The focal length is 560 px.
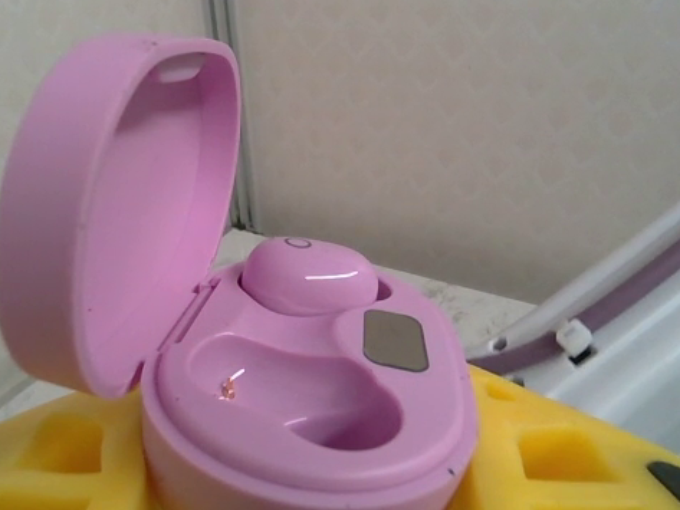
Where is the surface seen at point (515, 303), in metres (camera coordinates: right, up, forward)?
(0.225, -0.062, 0.742)

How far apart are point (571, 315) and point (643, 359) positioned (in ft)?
0.081

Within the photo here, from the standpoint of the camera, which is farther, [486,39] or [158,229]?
[486,39]

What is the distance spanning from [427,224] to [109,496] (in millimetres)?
799

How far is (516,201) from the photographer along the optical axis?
2.489ft

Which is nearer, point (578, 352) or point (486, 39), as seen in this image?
point (578, 352)

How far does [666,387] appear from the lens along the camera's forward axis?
16.5 cm

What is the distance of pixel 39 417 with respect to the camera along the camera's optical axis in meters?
0.067

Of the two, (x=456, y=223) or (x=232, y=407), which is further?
(x=456, y=223)

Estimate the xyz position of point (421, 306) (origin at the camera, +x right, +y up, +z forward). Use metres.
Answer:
(0.012, -0.008, 0.088)

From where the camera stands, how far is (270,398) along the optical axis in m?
0.067

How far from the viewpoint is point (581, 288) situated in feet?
0.618

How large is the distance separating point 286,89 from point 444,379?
0.809 metres

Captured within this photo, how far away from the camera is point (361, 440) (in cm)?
6.5

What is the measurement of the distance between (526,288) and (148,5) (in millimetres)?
641

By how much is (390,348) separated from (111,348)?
35 millimetres

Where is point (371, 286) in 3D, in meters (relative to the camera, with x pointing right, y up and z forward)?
(0.005, -0.005, 0.087)

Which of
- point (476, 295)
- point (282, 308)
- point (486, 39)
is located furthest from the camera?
point (476, 295)

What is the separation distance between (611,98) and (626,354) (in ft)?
1.866

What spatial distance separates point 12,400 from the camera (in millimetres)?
611

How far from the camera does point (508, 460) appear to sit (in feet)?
0.205

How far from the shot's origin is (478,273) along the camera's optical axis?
0.838 metres

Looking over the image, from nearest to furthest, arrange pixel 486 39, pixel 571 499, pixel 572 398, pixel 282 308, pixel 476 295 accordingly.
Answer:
pixel 571 499
pixel 282 308
pixel 572 398
pixel 486 39
pixel 476 295
